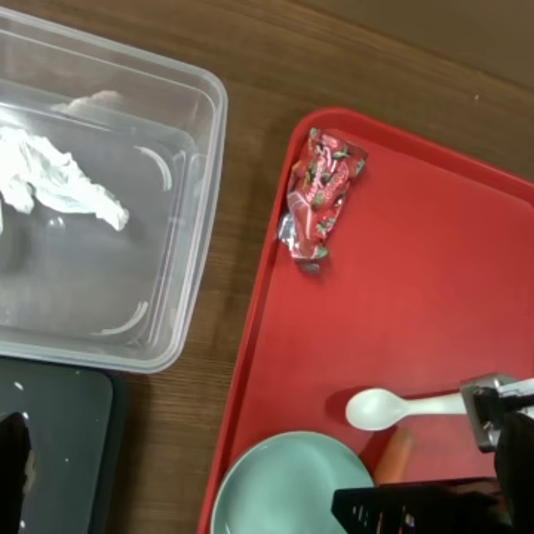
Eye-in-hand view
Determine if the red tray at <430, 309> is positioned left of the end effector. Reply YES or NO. NO
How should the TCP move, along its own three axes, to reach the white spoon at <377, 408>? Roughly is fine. right 9 cm; down 20 cm; forward 23 cm
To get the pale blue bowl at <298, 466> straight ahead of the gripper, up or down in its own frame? down
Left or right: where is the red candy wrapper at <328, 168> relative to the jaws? right
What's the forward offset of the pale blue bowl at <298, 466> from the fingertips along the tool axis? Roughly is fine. 18 cm
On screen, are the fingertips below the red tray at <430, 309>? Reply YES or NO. YES
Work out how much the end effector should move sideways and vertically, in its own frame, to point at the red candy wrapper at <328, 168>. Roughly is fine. right 5 cm; down 3 cm
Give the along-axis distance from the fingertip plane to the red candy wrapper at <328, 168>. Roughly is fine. 33 cm
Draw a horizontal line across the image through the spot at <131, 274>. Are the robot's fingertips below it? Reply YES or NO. YES
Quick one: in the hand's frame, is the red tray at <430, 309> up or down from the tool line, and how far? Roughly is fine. down 15 cm
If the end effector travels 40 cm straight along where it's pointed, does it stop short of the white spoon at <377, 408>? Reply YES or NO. NO
